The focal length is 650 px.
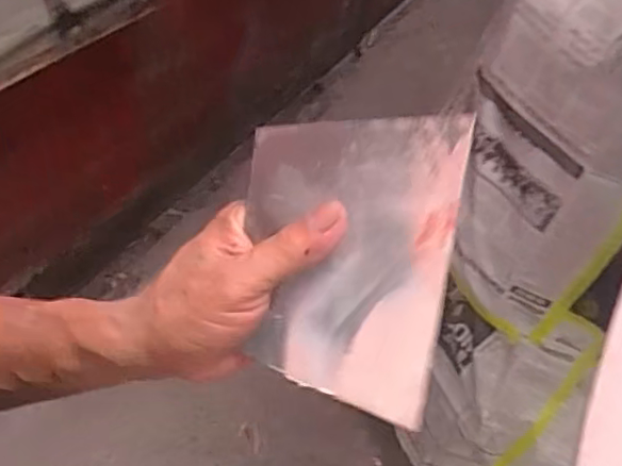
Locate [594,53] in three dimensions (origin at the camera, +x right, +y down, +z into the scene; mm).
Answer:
(307, -194, 704)

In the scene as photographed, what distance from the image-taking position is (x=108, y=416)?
1.39 meters

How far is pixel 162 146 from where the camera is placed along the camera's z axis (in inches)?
72.93

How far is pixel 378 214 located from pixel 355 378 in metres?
0.08

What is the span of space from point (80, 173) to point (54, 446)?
0.60 meters

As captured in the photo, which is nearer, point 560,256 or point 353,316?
point 353,316

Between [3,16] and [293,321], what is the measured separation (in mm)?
917

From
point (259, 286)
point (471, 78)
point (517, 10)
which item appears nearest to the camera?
point (259, 286)

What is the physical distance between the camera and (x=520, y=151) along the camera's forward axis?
32.62 inches

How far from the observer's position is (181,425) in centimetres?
142.1

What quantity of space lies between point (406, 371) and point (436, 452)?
936 millimetres

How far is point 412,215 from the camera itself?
0.29 m

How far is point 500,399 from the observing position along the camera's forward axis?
3.180 feet

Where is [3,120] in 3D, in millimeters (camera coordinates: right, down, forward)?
(-656, -240, 1388)

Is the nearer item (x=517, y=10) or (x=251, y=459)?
(x=517, y=10)

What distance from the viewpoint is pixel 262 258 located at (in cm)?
29.4

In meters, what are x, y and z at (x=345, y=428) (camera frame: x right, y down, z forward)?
(0.079, 0.448, 1.490)

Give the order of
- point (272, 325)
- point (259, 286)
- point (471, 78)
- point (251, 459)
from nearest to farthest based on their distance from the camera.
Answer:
point (259, 286), point (272, 325), point (471, 78), point (251, 459)

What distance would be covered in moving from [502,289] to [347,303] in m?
0.64

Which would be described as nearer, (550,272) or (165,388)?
(550,272)

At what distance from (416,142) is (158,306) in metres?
0.14

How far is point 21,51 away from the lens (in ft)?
3.50

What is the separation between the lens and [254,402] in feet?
4.78
